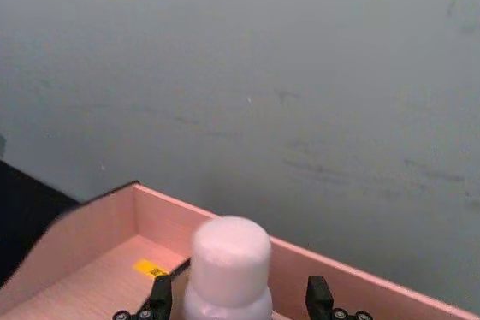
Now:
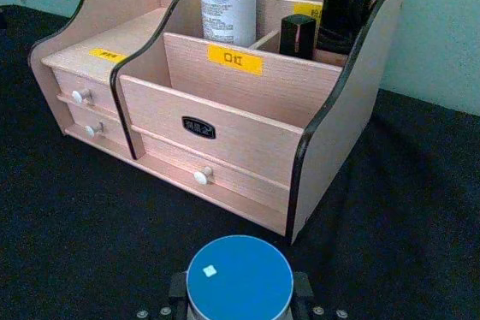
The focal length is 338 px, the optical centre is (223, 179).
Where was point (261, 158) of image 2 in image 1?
out of view
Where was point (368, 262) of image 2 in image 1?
out of view
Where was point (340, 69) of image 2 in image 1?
out of view
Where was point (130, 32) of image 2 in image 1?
[85, 295]
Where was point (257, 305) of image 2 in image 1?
out of view
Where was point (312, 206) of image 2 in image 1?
out of view
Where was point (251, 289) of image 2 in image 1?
out of view
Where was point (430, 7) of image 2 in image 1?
out of view
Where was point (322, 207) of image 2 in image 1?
out of view
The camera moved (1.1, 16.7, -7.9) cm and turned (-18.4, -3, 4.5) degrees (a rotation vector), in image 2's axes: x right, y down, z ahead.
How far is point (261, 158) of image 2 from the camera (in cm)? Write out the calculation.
Match in image 1: out of view, so can't triangulate
Depth by eye ≈ 22.9 cm
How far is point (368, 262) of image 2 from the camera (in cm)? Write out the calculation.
Match in image 1: out of view, so can't triangulate
Depth by eye ≈ 23.1 cm
